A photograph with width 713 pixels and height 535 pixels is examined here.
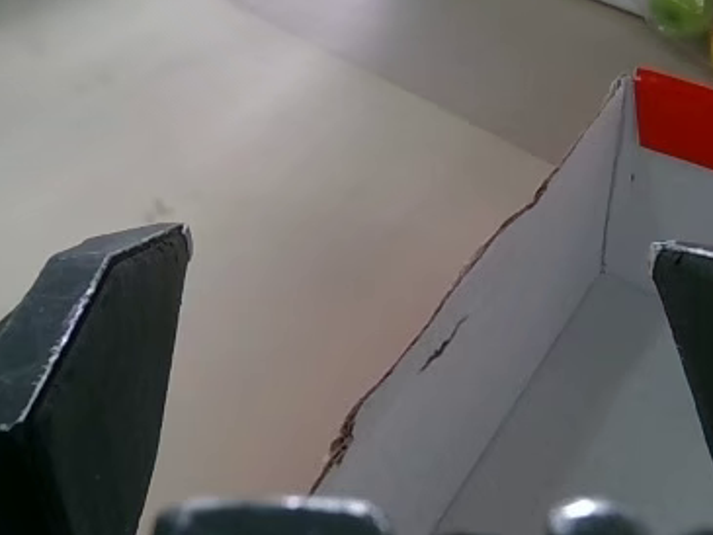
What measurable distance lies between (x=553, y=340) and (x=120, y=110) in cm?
21.1

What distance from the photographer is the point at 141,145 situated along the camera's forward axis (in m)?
0.31

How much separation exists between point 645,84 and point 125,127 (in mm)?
215

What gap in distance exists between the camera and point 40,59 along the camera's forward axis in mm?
359

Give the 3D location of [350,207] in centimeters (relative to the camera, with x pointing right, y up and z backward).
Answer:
(-0.2, 2.1, -27.5)

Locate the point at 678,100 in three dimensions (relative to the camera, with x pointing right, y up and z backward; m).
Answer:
(0.080, 0.041, -0.186)

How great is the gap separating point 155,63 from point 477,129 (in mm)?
155

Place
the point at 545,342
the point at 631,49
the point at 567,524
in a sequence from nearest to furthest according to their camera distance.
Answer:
the point at 567,524, the point at 545,342, the point at 631,49

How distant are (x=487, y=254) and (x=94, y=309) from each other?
9.9 cm

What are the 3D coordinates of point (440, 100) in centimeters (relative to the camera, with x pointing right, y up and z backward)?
(3.4, 6.7, -30.4)

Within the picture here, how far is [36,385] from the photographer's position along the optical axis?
6.1 centimetres

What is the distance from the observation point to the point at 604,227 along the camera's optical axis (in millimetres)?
215

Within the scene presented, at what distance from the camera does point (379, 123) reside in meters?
0.30

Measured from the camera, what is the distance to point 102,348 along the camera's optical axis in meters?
0.07

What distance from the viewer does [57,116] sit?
0.33m

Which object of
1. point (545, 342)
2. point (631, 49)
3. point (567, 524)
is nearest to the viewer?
point (567, 524)

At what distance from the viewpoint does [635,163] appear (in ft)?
0.66

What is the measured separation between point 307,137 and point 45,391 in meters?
0.25

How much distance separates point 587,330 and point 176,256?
152 millimetres

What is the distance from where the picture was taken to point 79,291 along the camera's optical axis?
7.2cm

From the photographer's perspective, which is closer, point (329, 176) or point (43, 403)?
point (43, 403)

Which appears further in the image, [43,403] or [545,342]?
[545,342]
